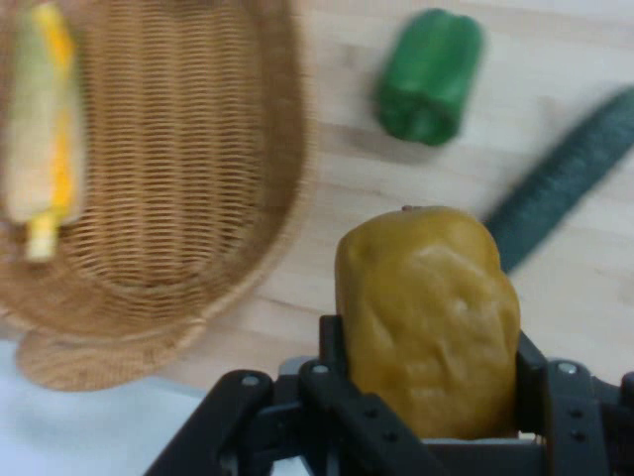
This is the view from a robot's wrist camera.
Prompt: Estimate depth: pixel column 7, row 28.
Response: 0.466 m

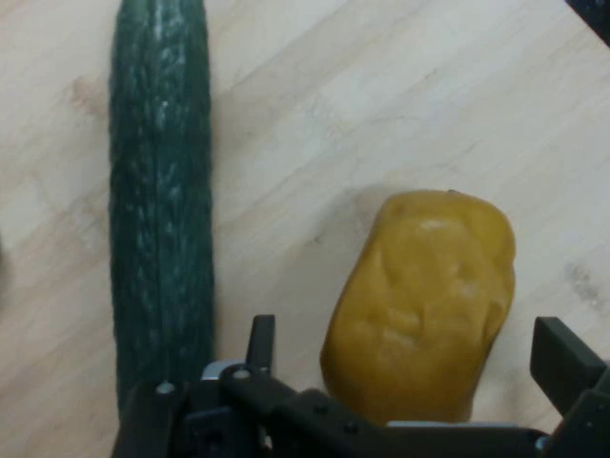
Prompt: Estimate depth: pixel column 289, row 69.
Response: 0.249 m

